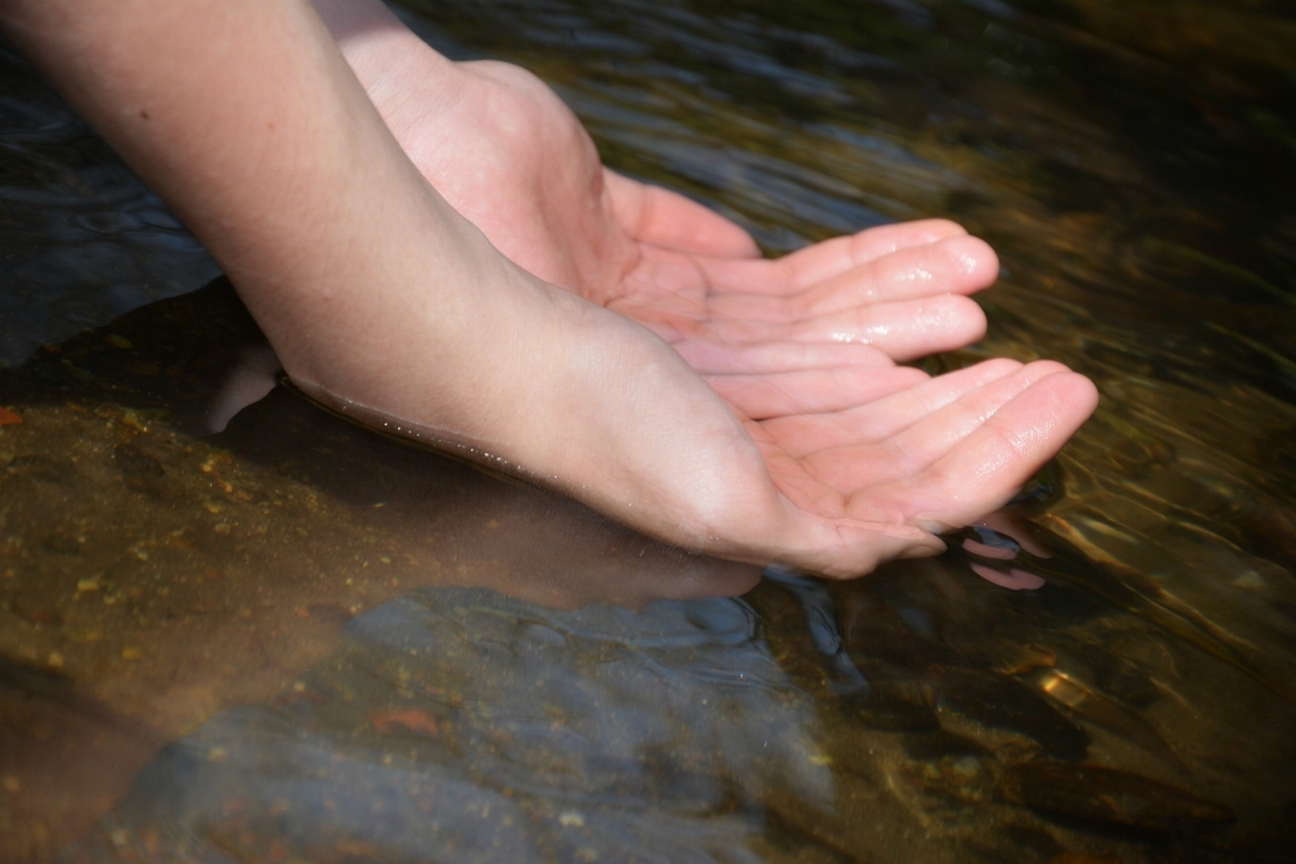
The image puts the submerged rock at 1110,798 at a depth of 502 mm.
